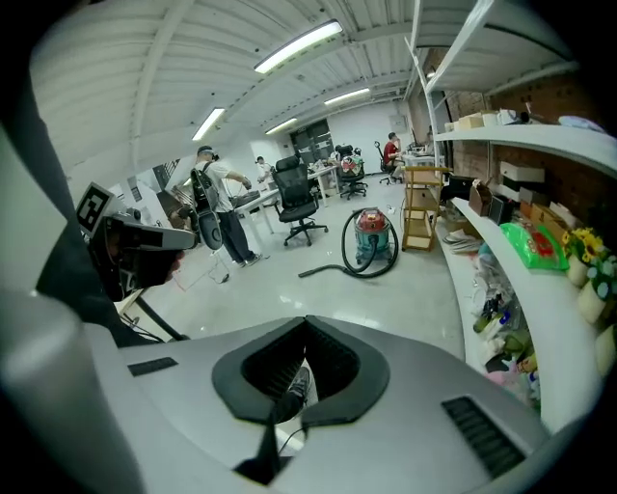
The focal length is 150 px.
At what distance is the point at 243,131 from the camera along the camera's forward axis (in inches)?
155.25

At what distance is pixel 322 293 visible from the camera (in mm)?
1238

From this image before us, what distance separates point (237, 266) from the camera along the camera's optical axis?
6.803ft

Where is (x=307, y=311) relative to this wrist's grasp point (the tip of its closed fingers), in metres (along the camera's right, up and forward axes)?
(0.019, -0.493, 1.020)

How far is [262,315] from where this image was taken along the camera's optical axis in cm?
119.1

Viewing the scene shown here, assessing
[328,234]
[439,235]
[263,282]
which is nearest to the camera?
[439,235]

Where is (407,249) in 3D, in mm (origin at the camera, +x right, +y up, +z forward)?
(1066, -57, 1353)

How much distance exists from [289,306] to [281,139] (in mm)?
6285

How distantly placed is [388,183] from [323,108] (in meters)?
3.378

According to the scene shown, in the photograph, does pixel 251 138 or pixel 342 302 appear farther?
pixel 251 138

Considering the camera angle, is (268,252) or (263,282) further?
(268,252)

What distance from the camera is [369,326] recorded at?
0.862 meters

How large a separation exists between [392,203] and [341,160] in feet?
5.156

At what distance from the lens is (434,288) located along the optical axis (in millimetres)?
892

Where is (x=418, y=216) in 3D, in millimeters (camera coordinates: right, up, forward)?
(1502, 362, 1642)

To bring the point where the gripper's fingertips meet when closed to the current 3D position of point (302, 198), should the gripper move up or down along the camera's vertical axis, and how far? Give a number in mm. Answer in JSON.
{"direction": "up", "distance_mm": 743}

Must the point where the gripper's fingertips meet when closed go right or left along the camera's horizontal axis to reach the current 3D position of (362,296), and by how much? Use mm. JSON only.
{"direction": "right", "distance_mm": 463}

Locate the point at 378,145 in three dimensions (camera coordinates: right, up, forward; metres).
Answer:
(2.026, 2.747, 3.374)

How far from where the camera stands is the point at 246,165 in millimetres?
4598

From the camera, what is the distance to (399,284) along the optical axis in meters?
1.056

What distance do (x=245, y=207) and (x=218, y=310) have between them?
1.209m

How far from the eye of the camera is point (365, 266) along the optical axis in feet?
3.775

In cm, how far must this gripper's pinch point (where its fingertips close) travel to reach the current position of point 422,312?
114.5

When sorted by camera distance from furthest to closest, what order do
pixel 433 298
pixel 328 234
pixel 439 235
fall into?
pixel 328 234 → pixel 439 235 → pixel 433 298

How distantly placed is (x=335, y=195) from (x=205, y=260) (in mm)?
3598

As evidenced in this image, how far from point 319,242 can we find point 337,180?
277.0 centimetres
